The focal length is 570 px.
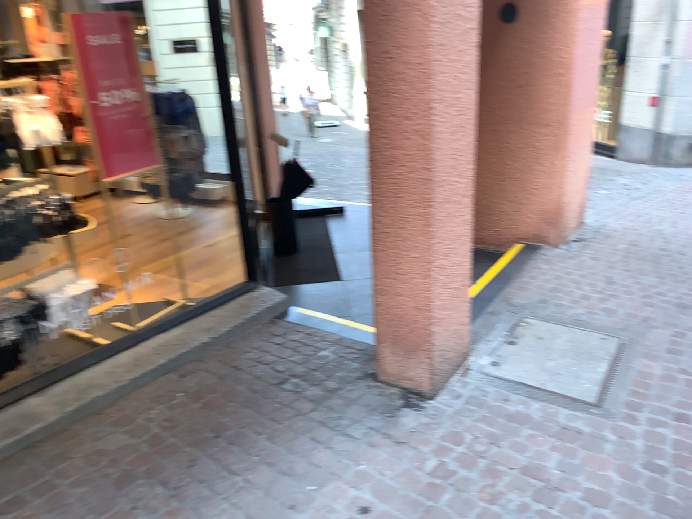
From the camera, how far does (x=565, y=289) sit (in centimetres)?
389

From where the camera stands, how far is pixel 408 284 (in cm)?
253

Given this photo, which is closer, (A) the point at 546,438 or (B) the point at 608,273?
(A) the point at 546,438

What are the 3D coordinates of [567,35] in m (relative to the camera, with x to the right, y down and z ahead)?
(1.60, -1.58, 4.02)

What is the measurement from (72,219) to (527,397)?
7.69ft

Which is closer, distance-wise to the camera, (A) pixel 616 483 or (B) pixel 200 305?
(A) pixel 616 483

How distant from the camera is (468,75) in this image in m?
2.13

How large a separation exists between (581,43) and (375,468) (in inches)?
134

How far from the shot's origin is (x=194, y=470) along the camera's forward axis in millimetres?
2186

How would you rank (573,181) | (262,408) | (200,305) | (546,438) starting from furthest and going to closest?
1. (573,181)
2. (200,305)
3. (262,408)
4. (546,438)

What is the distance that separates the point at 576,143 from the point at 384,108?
8.89 feet

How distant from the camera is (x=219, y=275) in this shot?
4906 mm

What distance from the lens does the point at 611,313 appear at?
351 centimetres

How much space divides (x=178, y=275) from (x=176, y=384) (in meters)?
2.23

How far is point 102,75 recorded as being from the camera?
2.85 m

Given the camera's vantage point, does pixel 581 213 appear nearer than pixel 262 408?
No

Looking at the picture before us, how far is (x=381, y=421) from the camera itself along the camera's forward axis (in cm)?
249

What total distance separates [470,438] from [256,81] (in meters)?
2.23

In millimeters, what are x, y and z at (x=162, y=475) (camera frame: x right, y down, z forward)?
(-670, 814, 2158)

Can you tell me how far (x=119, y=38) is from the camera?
2.86 metres

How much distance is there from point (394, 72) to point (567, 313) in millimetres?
2056

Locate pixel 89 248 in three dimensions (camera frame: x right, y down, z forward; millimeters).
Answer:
(-1814, -80, 4141)

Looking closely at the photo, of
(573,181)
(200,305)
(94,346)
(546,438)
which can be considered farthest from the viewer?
(573,181)
